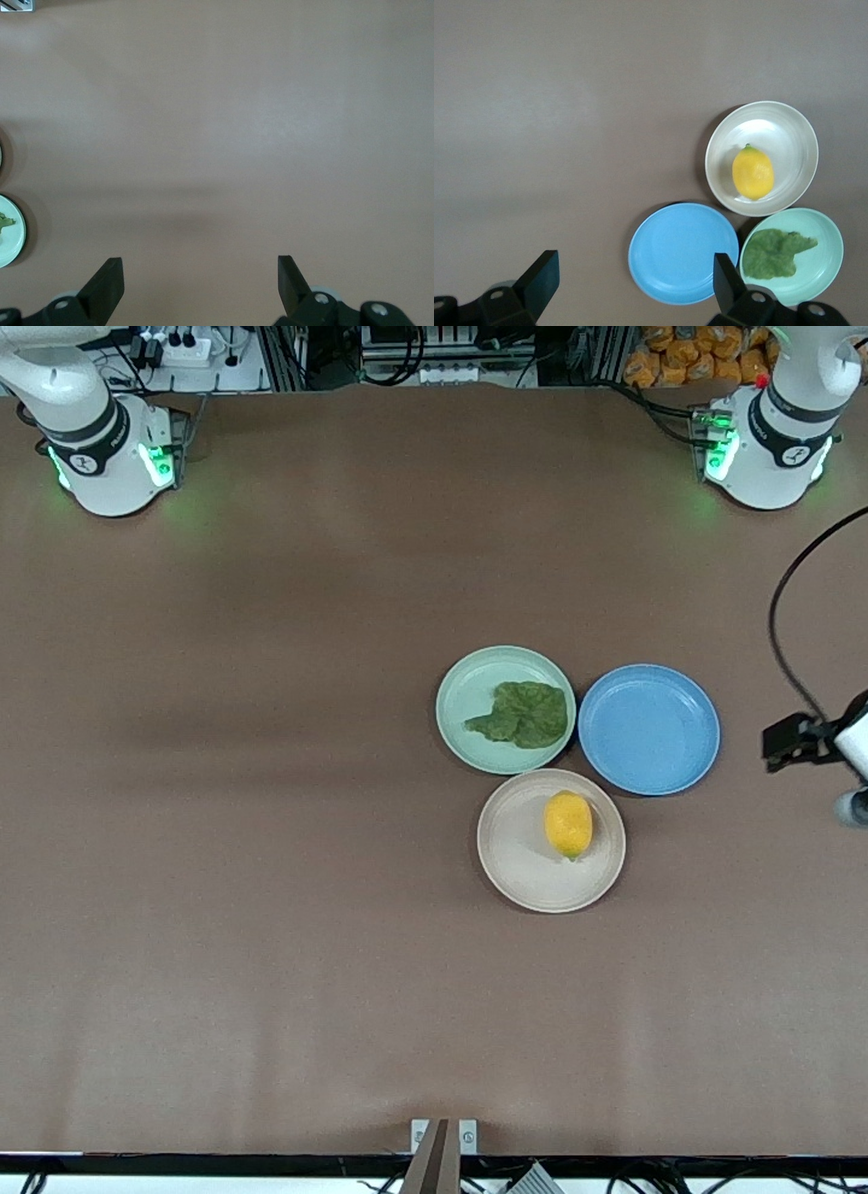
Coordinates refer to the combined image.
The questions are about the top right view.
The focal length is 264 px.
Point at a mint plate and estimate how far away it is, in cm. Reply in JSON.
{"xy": [828, 261], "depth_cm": 49.9}
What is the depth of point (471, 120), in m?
0.425
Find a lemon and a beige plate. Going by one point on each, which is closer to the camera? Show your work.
Lemon: pixel (753, 171), depth ≈ 41.0 cm
Beige plate: pixel (791, 136), depth ≈ 45.4 cm
Comparison: 41.0 < 45.4
Answer: lemon
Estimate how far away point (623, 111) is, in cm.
43.9
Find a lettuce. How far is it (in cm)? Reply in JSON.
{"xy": [775, 253], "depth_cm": 49.4}
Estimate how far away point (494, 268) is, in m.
0.474
